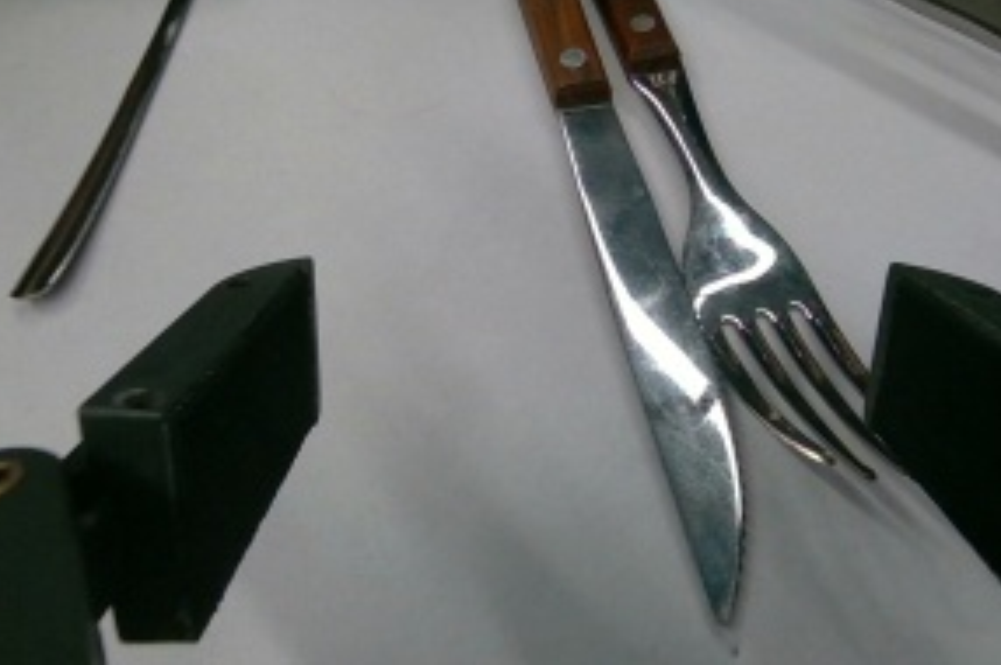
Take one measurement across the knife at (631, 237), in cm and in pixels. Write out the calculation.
Real size ≈ 1.3 cm
Edges: (597, 249), (660, 229)
Size in the image = √((660 − 597)² + (249 − 229)²) = 66 px
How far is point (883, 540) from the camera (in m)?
0.114
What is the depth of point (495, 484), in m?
0.124
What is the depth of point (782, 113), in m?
0.168
